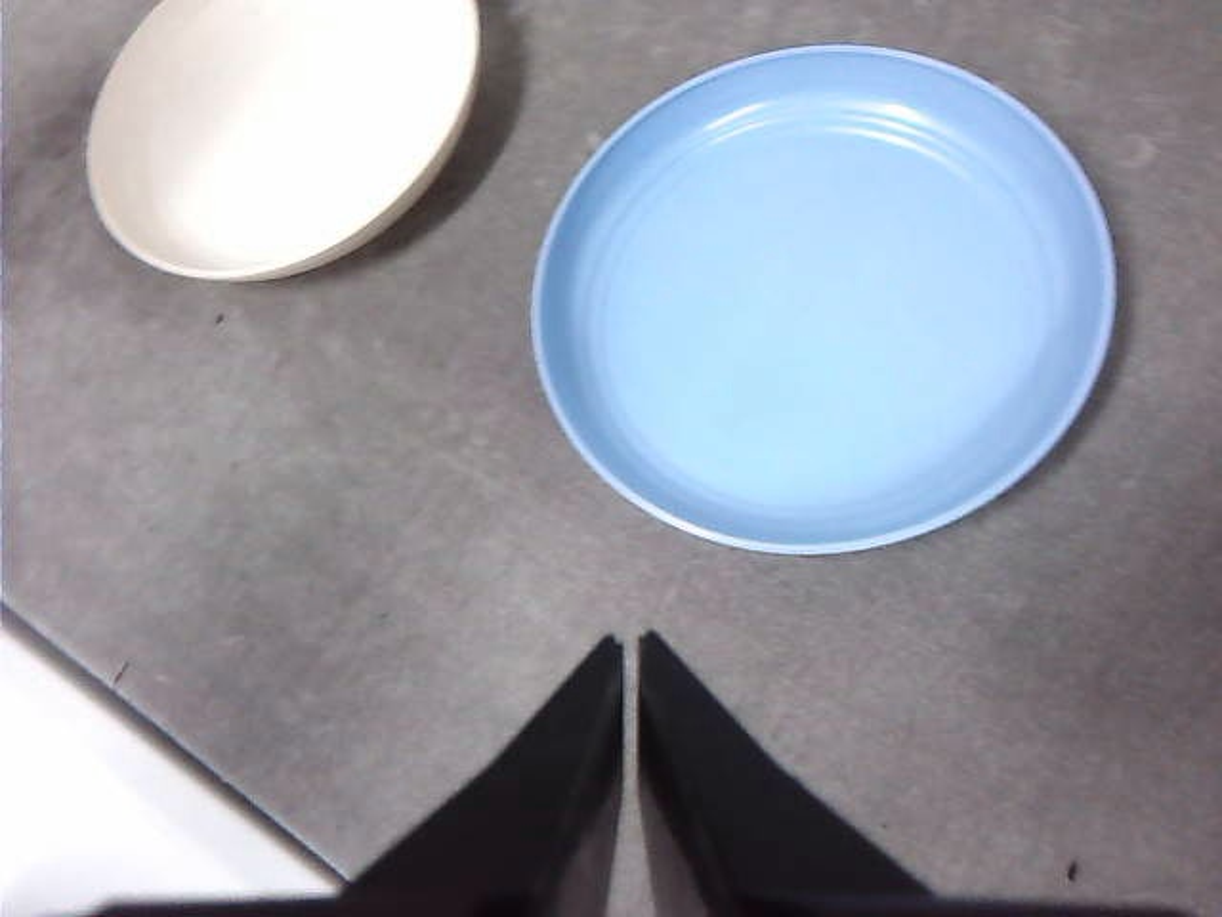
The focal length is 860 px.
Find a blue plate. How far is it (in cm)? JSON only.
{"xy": [825, 298], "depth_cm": 32.4}
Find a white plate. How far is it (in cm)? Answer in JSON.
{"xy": [285, 132], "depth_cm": 41.4}
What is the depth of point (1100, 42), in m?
0.34
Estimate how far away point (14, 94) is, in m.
0.48
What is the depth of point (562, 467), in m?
0.33
